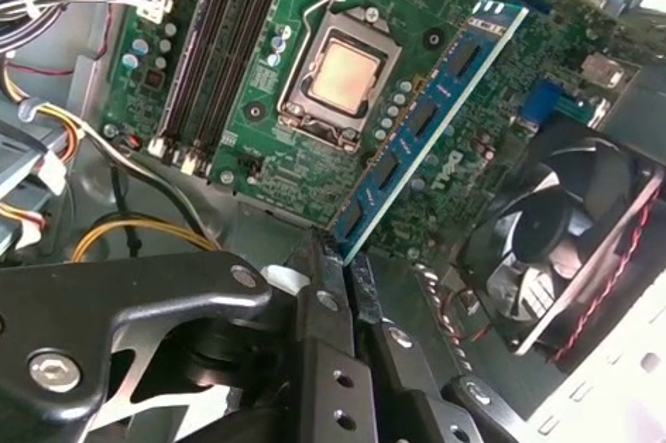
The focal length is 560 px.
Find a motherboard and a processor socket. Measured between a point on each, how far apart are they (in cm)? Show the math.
Motherboard: at (278, 78), depth ≈ 31.1 cm
Processor socket: at (340, 75), depth ≈ 30.6 cm
Offset across the image ≈ 3.4 cm
Depth offset = 31.1 - 30.6 = 0.5 cm
Straight-line distance = √(offset across the image² + depth offset²) = √(3.4² + 0.5²) = 3.4 cm
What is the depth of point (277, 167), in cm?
33.9
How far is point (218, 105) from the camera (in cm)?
31.4
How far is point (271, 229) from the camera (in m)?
0.36
